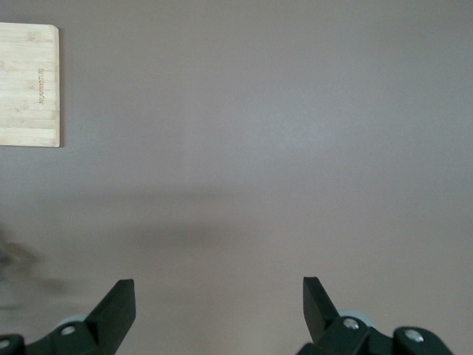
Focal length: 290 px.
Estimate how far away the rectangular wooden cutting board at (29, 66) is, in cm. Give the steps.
True span ~ 24.0 cm
Edges: (29, 24), (29, 146)
Span in the image = 146 - 24 = 122 px
Distance = focal length * true span / span in the image = 290 * 24.0 / 122 = 57.0 cm
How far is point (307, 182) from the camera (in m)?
0.590
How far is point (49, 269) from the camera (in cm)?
61.2
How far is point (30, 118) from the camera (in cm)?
57.5
